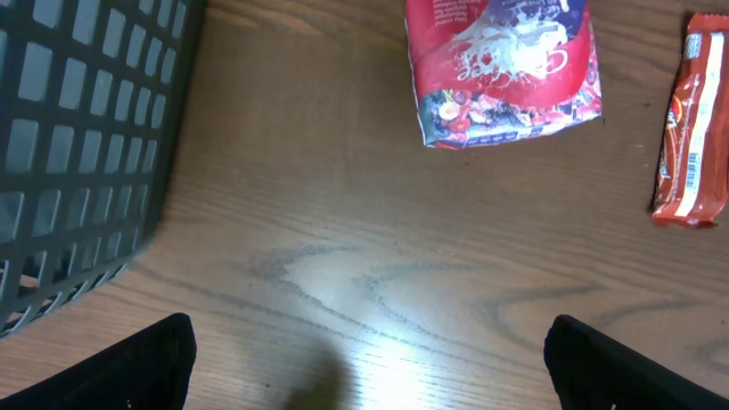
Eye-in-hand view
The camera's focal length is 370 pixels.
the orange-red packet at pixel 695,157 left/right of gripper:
Right
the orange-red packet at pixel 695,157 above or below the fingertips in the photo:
Above
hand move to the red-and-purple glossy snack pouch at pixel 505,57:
99 mm right / 52 mm up / 212 mm forward
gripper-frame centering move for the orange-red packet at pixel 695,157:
279 mm right / 28 mm down
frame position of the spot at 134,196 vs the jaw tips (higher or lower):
Higher
